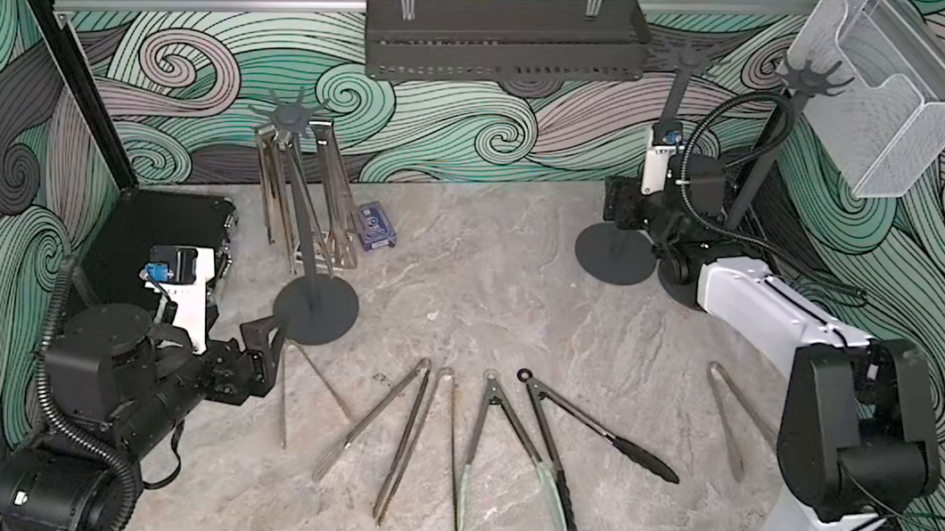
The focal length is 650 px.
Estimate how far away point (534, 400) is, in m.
0.945
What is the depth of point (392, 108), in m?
1.164
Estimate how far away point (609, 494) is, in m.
0.867
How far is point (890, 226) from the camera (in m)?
0.917
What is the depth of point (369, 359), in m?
1.003
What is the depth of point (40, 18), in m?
0.978
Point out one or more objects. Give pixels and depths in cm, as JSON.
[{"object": "green tipped tongs", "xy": [493, 397], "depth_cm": 94.9}, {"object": "black tipped tongs", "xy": [543, 396], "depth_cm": 95.2}, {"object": "blue card box", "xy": [376, 232], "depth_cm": 114.4}]
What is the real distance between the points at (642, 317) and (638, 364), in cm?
9.0
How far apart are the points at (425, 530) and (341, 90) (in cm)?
71.3
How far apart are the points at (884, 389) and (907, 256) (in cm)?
47.7
